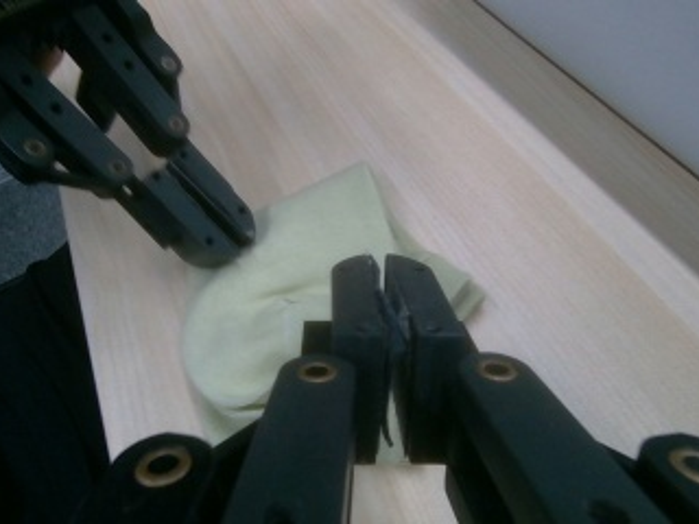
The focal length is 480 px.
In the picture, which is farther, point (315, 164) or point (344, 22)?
point (344, 22)

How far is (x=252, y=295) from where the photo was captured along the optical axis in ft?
0.562

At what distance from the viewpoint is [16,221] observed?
1071mm

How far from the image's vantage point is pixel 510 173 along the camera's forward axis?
200 mm

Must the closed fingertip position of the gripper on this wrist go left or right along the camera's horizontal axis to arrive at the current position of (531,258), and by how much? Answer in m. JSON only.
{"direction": "right", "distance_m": 0.063}

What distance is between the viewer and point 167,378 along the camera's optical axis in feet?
0.561

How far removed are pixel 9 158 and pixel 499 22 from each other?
0.758 ft

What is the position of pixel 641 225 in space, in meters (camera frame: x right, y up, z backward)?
(0.109, 0.013, -0.180)

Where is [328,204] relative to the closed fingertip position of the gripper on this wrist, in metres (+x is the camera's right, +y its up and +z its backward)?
(-0.013, 0.029, -0.072)

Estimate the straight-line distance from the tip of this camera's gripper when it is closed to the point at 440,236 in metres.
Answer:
0.083

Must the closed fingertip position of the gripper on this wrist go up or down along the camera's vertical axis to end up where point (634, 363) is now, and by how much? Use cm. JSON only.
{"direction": "down", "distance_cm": 2.6}

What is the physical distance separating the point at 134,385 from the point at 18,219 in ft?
3.759

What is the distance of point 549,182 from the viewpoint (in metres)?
0.195

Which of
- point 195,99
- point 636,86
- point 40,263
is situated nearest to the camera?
point 636,86

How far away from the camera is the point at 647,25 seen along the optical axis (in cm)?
16.8

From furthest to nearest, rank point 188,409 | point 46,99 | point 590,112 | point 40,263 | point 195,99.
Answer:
point 40,263, point 195,99, point 590,112, point 188,409, point 46,99

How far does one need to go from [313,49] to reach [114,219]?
138mm

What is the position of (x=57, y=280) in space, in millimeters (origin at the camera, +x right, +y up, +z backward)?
(-201, -13, -318)

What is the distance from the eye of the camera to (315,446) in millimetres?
51

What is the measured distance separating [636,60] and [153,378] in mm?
215

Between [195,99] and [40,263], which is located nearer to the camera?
[195,99]

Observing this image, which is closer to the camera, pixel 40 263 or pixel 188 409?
pixel 188 409

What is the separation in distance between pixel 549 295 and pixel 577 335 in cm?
1.6

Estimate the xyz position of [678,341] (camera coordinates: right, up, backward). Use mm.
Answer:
(107, -26, -158)

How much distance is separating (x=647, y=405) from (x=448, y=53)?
18.1cm

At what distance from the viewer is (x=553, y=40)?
21.7 centimetres

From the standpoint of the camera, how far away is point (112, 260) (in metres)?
0.201
